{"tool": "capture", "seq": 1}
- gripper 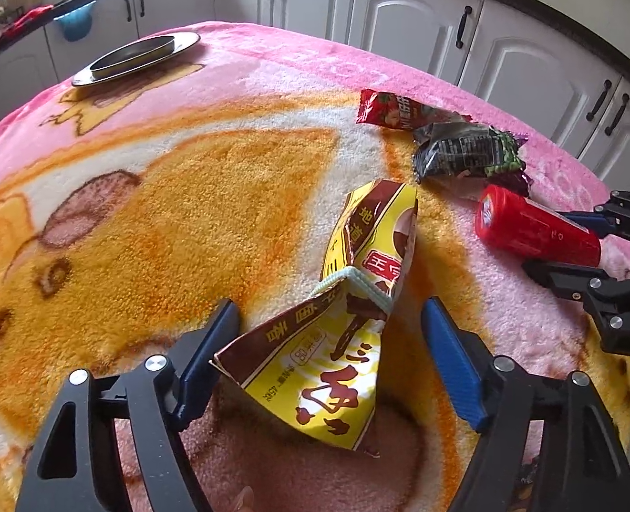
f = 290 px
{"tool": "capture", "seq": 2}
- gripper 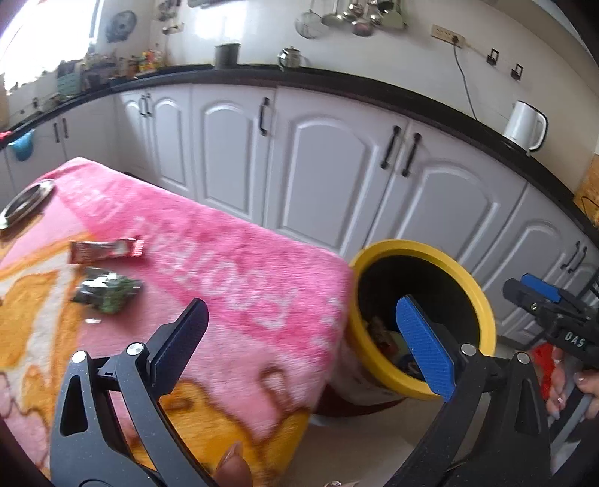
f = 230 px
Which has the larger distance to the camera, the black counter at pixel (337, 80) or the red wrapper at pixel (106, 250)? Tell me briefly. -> The black counter.
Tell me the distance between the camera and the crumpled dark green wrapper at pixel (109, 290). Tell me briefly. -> Depth: 150 millimeters.
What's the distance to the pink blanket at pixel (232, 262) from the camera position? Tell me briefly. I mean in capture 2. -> Roughly 231 millimeters.
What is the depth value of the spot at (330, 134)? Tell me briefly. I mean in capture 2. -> Estimated at 604 millimeters.
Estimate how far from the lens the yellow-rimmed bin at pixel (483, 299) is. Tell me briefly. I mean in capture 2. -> It's roughly 292 millimeters from the lens.
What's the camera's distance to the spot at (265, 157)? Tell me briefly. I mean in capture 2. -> Depth: 742 millimeters.
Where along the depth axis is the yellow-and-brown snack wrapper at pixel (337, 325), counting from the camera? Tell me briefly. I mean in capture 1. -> Close to 94 millimeters.
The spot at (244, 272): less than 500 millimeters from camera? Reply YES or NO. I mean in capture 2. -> YES
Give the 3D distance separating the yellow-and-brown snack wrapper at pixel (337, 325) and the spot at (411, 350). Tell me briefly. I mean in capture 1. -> That's roughly 42 millimeters.
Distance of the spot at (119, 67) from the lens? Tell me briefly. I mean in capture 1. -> Roughly 238 millimeters.
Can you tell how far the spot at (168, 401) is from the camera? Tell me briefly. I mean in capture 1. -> That's 65 millimeters.
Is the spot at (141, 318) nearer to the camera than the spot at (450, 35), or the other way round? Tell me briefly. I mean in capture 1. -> The spot at (141, 318), I think.
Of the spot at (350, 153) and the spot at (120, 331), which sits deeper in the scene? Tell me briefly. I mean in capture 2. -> That would be the spot at (350, 153).
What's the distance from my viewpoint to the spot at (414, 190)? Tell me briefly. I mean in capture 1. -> That's 132 millimeters.
